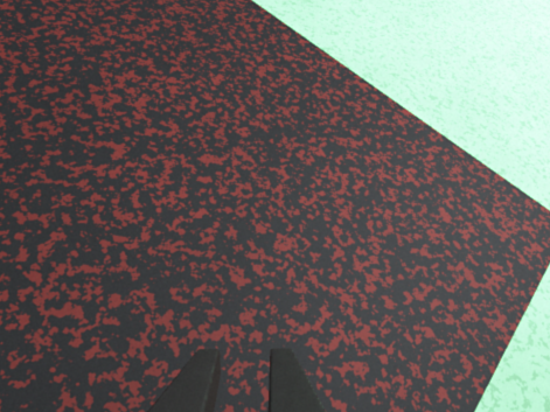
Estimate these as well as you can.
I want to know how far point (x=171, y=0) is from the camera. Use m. 0.317m or so.
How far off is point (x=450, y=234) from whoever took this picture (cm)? About 24.2cm from the camera.
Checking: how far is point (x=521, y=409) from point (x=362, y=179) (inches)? Approximately 5.1in.
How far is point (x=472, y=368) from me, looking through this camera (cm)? Somewhere near 19.4cm.
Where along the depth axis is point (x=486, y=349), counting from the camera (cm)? Somewhere near 20.2cm.
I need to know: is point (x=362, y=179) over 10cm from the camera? yes
